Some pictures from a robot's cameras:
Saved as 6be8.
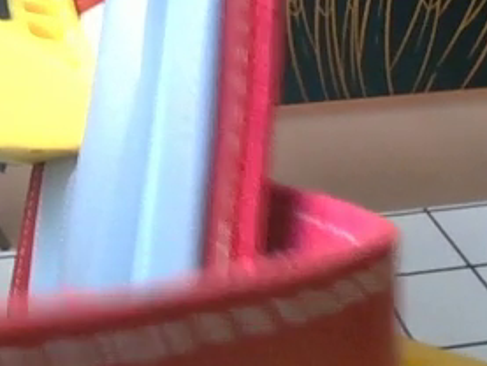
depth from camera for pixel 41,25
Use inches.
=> 6.6 inches
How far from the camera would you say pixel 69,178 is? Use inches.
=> 6.6 inches
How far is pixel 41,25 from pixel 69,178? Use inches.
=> 1.5 inches
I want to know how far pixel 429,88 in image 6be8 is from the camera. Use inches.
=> 33.2 inches
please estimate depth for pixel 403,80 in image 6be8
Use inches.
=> 32.7 inches
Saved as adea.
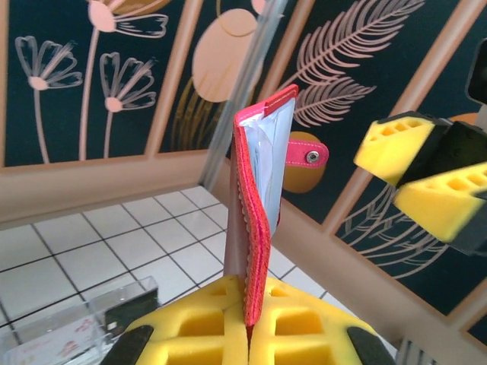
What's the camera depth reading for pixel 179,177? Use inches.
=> 37.7 inches
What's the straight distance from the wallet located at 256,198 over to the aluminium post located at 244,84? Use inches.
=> 34.7 inches
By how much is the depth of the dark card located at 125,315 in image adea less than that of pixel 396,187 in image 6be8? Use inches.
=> 18.5 inches
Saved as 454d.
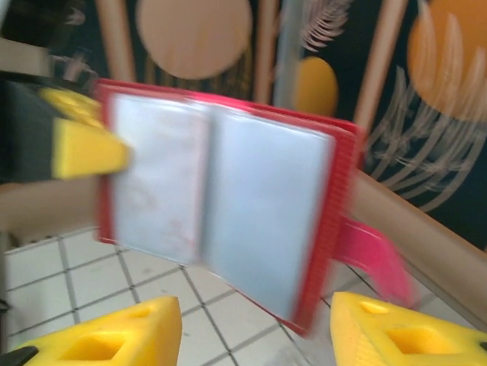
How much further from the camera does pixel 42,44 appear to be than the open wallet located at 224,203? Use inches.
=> 1.2 inches
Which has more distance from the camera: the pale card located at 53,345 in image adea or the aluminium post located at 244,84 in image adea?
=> The aluminium post
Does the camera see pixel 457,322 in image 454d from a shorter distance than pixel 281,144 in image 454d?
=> No
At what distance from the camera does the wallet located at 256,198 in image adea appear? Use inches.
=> 2.7 inches
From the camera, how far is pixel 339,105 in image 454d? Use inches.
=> 30.5 inches
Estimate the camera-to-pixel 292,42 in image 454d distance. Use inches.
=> 32.6 inches
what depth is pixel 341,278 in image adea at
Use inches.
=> 32.5 inches
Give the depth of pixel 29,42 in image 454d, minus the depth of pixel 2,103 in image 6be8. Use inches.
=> 1.7 inches
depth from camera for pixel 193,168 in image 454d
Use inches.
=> 7.2 inches
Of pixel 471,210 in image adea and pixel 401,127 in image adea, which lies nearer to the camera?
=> Pixel 471,210 in image adea
